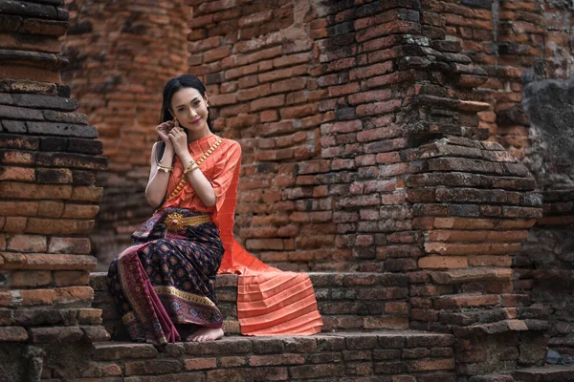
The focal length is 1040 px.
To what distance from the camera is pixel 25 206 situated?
4738 millimetres

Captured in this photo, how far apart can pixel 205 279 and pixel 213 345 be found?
13.8 inches

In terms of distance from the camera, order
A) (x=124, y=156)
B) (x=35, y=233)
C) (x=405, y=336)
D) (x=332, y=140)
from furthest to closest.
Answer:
1. (x=124, y=156)
2. (x=332, y=140)
3. (x=405, y=336)
4. (x=35, y=233)

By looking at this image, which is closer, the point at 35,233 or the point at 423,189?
the point at 35,233

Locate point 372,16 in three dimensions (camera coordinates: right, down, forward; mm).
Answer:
(574, -1171, 6973)

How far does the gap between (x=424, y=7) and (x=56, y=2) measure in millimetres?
2903

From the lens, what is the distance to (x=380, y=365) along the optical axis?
593 cm

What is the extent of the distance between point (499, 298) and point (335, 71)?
75.7 inches

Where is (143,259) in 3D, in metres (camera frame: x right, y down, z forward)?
(-0.72, 0.34, 5.23)

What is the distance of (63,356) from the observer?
188 inches

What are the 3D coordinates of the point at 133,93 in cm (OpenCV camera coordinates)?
(-180, -115, 1219)

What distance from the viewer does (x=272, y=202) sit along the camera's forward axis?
25.1 feet

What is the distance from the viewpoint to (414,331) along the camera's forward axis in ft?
21.0

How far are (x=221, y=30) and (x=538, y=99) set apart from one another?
101 inches

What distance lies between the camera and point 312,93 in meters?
7.36

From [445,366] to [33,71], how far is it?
298 centimetres

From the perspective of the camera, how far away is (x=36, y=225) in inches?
189

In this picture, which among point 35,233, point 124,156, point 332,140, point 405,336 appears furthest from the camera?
point 124,156

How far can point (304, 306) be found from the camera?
611 cm

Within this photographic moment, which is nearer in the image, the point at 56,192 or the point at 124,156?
the point at 56,192

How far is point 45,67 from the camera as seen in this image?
16.6 feet

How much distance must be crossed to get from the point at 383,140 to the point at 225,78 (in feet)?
5.58

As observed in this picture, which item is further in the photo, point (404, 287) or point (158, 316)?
point (404, 287)
